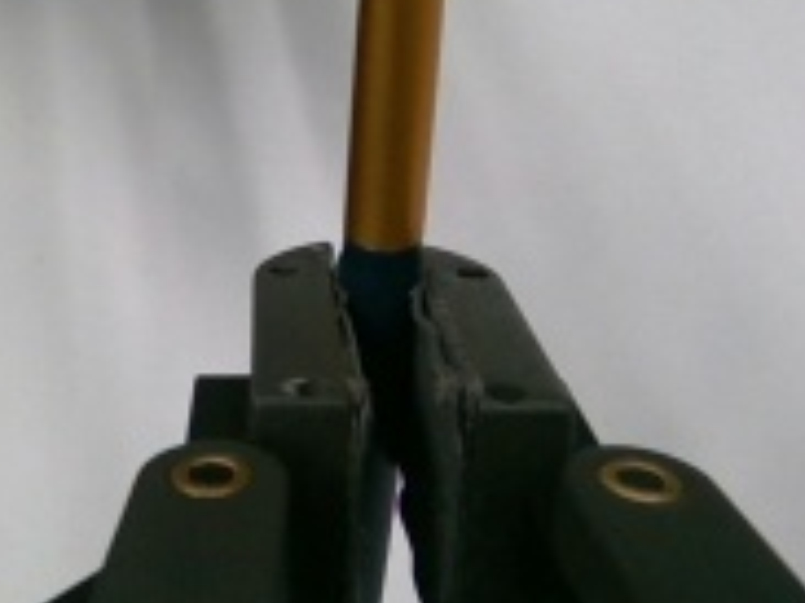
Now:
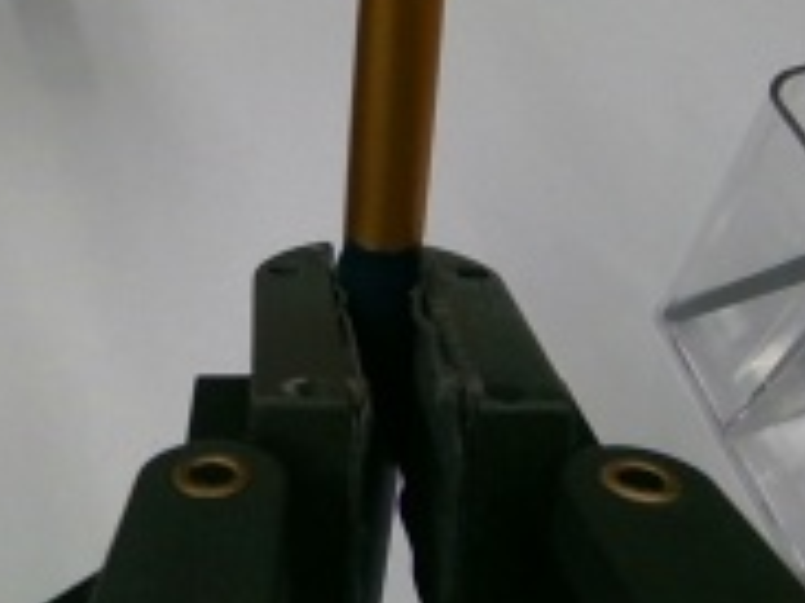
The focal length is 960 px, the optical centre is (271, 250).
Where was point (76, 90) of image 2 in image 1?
out of view
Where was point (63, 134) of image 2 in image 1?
hidden
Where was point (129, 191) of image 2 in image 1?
[447, 112]
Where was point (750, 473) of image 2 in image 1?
out of view
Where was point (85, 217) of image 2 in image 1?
hidden
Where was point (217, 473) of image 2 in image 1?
on the gripper
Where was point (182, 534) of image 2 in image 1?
on the gripper
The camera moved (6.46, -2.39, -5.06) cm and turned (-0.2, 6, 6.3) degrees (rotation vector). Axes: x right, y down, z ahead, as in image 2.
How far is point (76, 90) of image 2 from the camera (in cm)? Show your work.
Match in image 1: out of view, so can't triangulate
Depth by eye ≈ 35.2 cm
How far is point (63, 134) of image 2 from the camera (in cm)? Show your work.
Match in image 1: hidden, so can't triangulate
Depth by eye ≈ 34.2 cm
